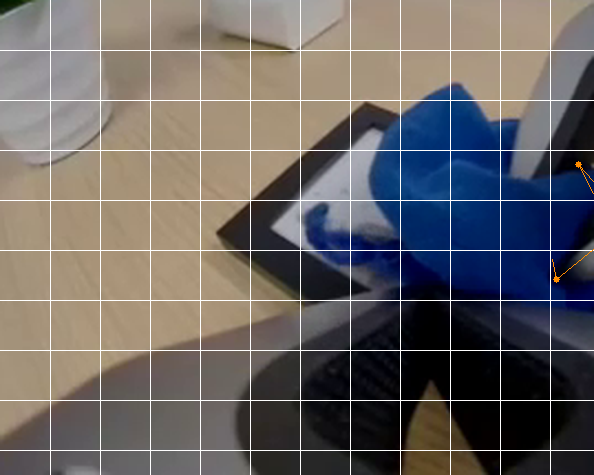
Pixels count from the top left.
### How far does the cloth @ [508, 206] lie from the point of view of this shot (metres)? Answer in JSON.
{"answer_m": 0.079}

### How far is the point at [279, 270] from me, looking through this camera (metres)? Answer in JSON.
{"answer_m": 0.139}

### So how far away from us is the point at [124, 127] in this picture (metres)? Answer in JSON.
{"answer_m": 0.223}

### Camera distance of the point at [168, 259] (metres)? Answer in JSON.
{"answer_m": 0.160}

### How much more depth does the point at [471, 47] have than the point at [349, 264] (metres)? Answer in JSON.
{"answer_m": 0.089}

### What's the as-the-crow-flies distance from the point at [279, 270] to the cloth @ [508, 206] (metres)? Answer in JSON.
{"answer_m": 0.089}

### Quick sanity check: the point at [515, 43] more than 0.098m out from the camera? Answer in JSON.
{"answer": true}

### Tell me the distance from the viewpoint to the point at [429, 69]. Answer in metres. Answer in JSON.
{"answer_m": 0.218}

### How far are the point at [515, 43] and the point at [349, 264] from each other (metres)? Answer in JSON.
{"answer_m": 0.275}

